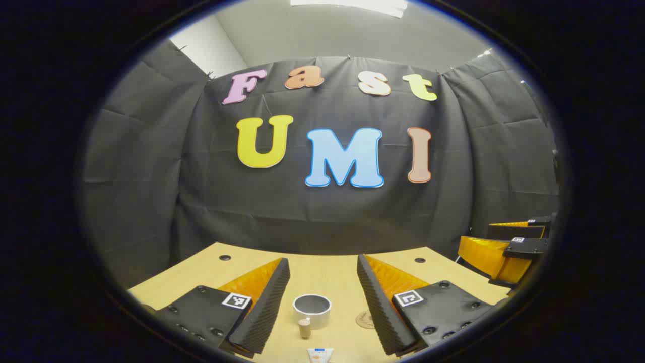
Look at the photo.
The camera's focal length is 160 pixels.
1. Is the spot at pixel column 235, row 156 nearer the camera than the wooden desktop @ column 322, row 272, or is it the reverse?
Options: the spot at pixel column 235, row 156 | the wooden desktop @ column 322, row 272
the wooden desktop @ column 322, row 272
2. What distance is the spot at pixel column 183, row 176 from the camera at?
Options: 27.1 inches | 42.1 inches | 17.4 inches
27.1 inches
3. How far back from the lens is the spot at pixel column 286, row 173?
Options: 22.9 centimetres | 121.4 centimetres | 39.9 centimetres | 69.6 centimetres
69.6 centimetres
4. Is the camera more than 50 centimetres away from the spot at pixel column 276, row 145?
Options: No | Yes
Yes
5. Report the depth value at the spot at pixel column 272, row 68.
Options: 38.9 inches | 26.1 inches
26.1 inches
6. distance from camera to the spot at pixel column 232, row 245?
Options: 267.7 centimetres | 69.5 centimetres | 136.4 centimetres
69.5 centimetres
